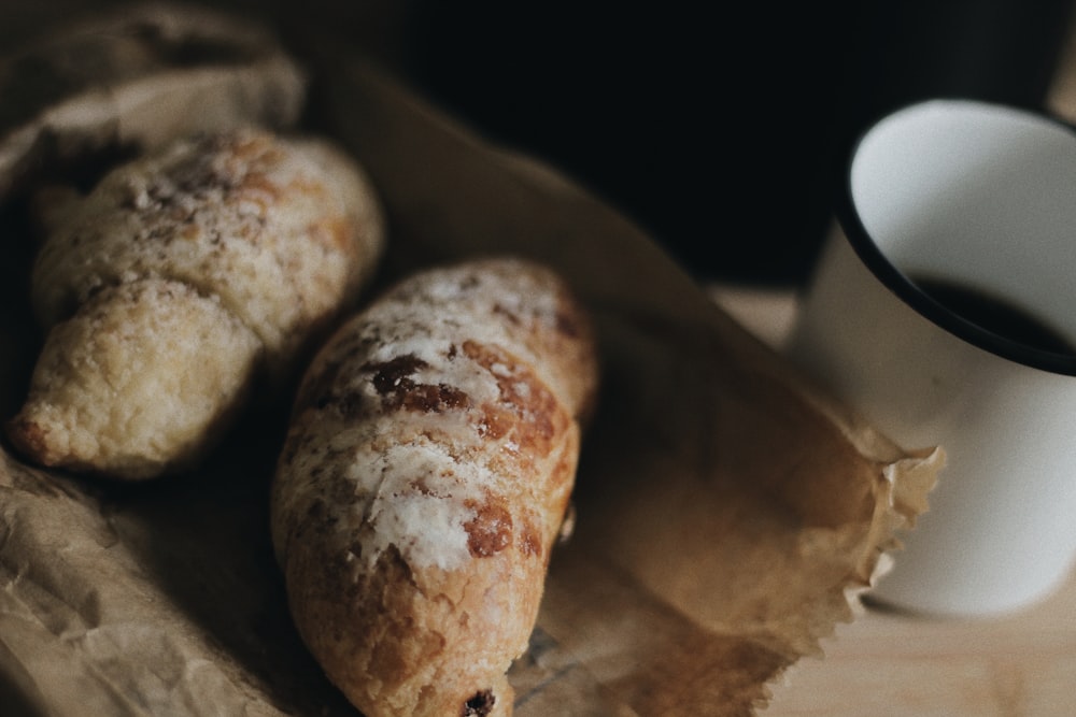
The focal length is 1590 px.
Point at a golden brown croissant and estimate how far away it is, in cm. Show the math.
Location: (188, 294)
Edge pixels: (24, 452), (337, 152)
Apparent size = √((337 − 24)² + (452 − 152)²) = 434 px
True size ≈ 11.5 cm
Depth = focal length × true size / apparent size = 1590 × 11.5 / 434 = 42.1 cm
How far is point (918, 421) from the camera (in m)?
0.42
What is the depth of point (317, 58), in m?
0.53
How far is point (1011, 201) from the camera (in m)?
0.45
